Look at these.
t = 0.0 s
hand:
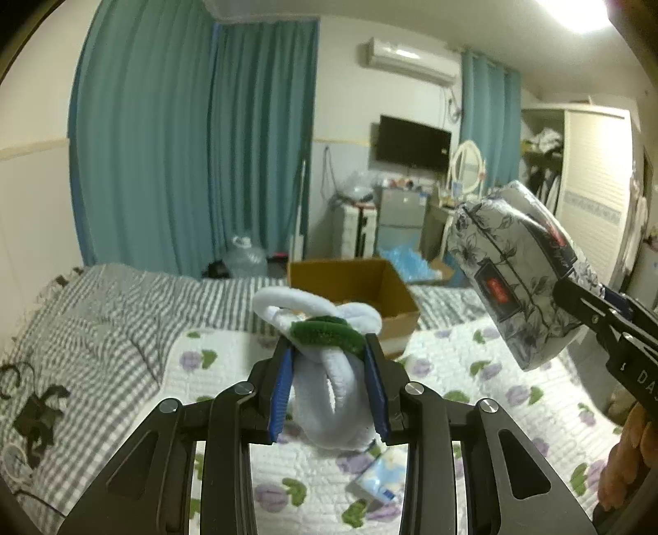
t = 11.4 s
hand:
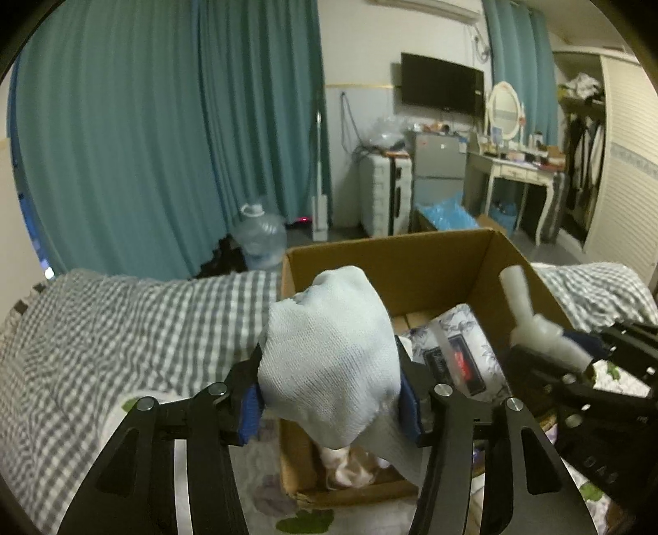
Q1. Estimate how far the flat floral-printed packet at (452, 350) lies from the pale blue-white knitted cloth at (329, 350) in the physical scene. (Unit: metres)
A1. 0.127 meters.

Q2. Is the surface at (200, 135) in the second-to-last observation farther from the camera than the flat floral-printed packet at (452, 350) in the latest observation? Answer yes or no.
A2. Yes.

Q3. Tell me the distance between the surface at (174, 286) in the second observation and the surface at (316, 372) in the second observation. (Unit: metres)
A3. 0.391 meters.

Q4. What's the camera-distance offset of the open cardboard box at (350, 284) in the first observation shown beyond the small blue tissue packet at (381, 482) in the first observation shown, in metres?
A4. 0.327 meters.

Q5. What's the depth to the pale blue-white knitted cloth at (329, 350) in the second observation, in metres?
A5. 0.078 meters.

